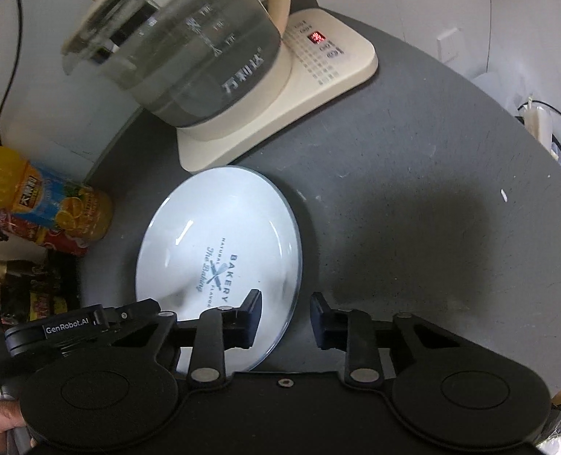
Looking at this photo, what's the depth of the point at (388, 218)?
(A) 97 mm
(B) 53 mm
(C) 175 mm
(C)
Camera-to-point at (320, 172) range?
(A) 112 mm
(B) 209 mm
(B)
From the viewpoint of this shot, is the point at (267, 31) under 70 mm away?
(A) No
(B) Yes
(A)
Determine whether the point at (430, 273) is positioned at a distance of less than 80 mm from the camera.
(A) No
(B) Yes
(A)
Work out how far the point at (146, 162) is from the camera's viewpoint.
(A) 187 mm
(B) 339 mm
(B)
